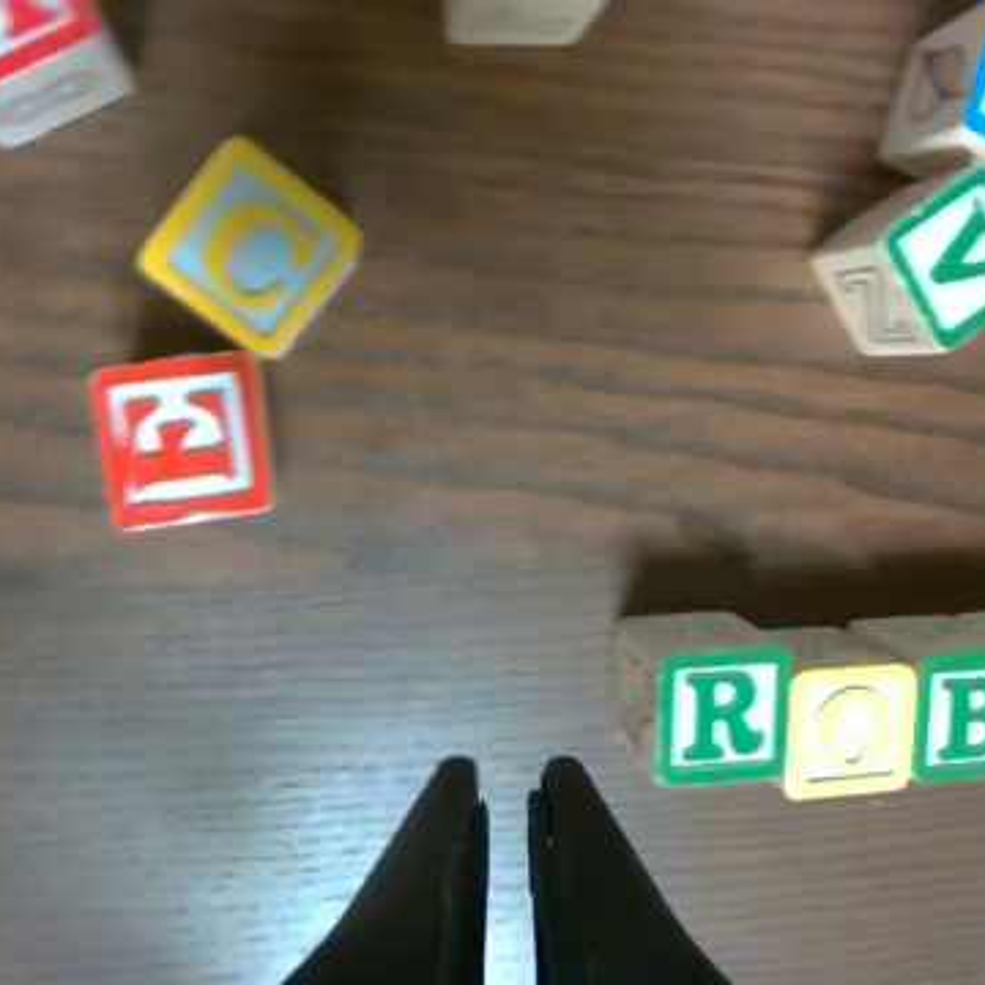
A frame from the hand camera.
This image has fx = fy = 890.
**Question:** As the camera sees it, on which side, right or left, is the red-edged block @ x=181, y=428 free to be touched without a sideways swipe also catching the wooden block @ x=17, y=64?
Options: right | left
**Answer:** right

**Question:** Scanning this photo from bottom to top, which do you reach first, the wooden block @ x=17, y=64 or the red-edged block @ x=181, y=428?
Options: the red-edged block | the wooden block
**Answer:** the red-edged block

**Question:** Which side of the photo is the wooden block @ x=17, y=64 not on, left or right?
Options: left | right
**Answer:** right

